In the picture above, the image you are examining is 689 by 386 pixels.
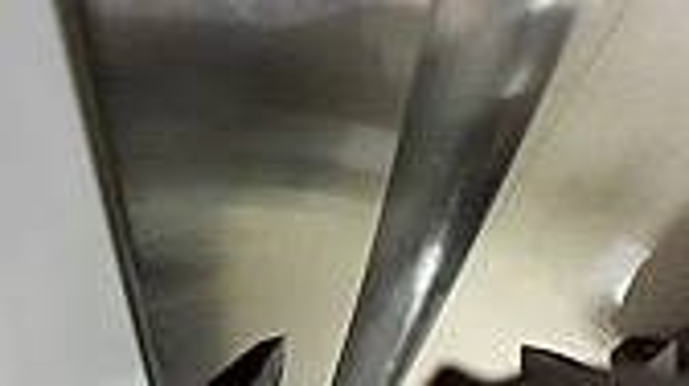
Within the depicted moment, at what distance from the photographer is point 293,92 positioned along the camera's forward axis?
134mm

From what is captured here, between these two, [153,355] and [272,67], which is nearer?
[272,67]

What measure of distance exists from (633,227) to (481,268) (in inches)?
13.96

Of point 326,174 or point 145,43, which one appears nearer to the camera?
point 145,43

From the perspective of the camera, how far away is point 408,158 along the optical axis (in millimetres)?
178

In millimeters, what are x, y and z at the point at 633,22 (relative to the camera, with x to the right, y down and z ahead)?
(489, -287, 624)

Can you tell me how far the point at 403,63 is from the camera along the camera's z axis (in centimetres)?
14.6

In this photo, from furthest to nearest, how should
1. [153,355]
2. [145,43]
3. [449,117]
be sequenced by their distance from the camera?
[153,355]
[449,117]
[145,43]

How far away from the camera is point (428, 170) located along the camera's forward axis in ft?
0.574

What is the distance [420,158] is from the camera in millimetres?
173

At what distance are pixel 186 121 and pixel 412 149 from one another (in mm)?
99

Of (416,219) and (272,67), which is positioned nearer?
(272,67)

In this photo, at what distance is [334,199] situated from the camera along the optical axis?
0.187 m

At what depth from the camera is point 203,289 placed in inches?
6.84

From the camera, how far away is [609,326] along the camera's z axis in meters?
0.863

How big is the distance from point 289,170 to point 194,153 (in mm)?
42

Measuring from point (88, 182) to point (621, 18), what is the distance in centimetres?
81.1

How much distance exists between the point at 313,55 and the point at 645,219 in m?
0.863

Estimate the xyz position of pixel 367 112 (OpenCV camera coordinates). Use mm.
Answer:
(10, -34, 156)

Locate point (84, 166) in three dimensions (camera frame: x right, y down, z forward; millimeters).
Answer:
(-74, -8, 105)

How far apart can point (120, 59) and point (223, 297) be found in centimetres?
12.9

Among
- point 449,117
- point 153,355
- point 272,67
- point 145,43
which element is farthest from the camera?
point 153,355

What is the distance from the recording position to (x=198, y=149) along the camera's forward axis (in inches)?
5.05
